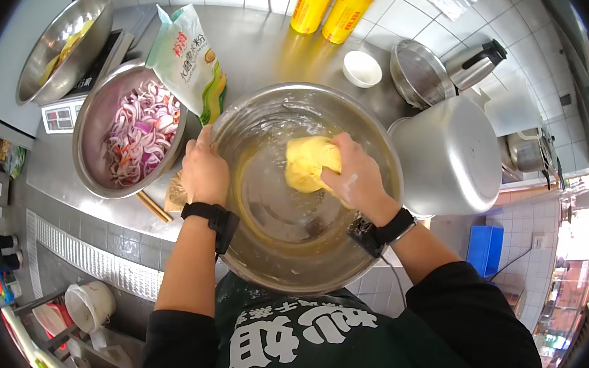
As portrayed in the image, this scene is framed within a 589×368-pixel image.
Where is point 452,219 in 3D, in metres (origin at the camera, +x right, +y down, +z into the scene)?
(1.383, 0.315, 1.500)

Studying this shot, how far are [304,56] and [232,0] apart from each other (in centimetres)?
34.4

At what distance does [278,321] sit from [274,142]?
0.40 metres

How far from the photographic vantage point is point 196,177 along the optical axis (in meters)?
0.29

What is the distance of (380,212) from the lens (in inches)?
11.35

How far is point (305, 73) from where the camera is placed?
732 millimetres

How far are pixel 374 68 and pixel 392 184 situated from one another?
36.2cm

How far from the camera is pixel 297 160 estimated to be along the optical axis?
411 mm

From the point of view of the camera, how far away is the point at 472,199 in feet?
1.15

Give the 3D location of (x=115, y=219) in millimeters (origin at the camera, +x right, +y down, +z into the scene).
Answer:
(-457, 91, 406)

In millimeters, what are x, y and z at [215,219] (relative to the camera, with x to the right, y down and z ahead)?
(-106, 48, 273)

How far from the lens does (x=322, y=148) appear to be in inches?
13.69

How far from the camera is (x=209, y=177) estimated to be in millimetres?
291

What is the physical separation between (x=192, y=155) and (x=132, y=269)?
1.32 meters

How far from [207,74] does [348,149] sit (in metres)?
0.31

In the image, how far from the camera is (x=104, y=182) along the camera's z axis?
1.169 feet

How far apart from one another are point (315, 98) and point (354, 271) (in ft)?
1.21

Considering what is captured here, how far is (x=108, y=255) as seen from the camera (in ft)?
3.33
